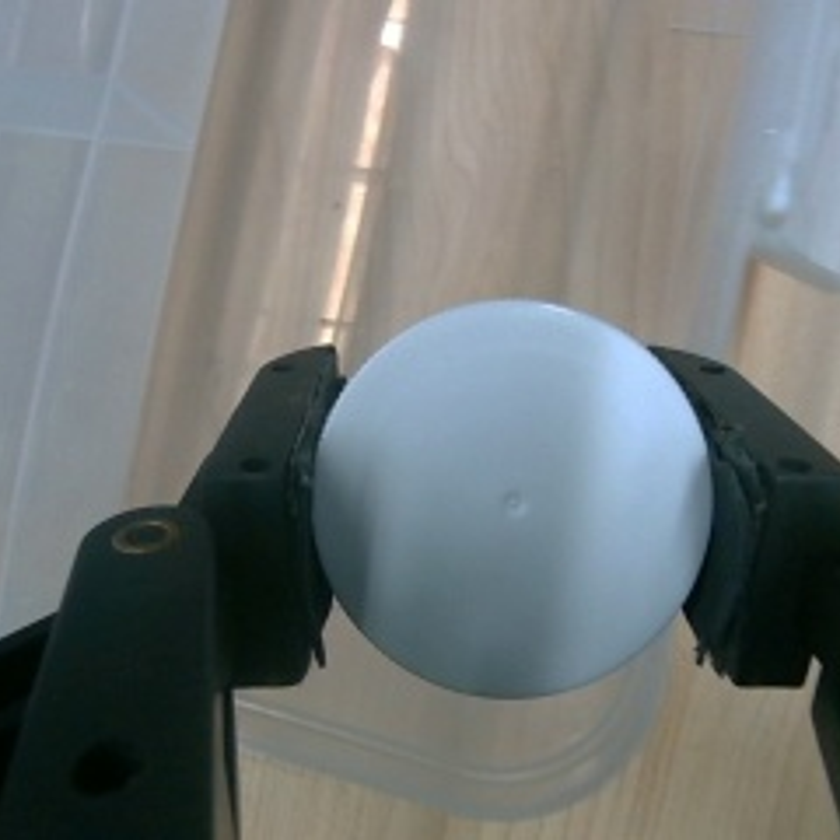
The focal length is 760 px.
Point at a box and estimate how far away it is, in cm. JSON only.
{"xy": [50, 204], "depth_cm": 29.0}
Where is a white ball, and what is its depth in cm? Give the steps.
Pixel: (512, 481)
Edge pixels: (316, 498), (708, 498)
Size in the image = 708 - 316 = 392 px
Actual size ≈ 4.5 cm
Distance = focal length · actual size / size in the image = 760 · 4.5 / 392 = 8.7 cm
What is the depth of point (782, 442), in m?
0.084
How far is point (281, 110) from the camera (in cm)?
27.3
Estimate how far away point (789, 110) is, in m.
0.150
